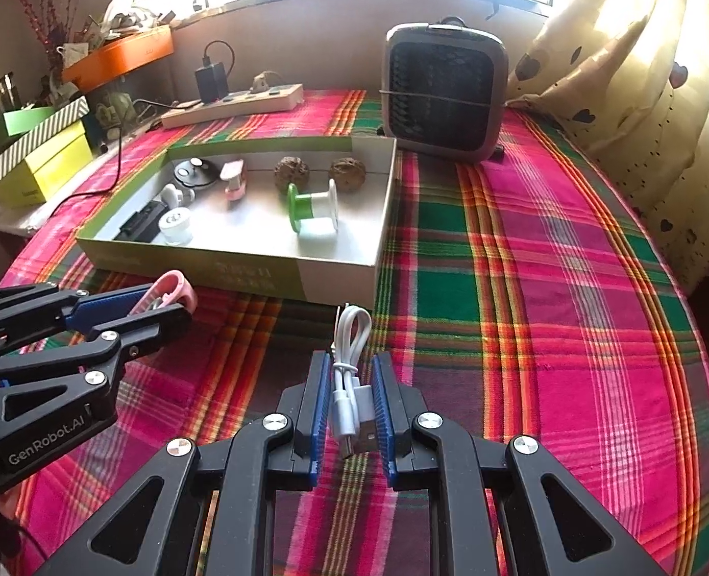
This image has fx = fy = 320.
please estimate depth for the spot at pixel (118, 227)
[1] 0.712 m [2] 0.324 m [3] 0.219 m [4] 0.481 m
[3]
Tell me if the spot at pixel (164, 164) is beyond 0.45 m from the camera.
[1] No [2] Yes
[1]
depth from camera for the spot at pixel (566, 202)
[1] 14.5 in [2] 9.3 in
[2]
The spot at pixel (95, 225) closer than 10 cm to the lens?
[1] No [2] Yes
[1]
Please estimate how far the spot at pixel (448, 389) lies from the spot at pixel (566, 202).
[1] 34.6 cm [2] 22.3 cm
[2]
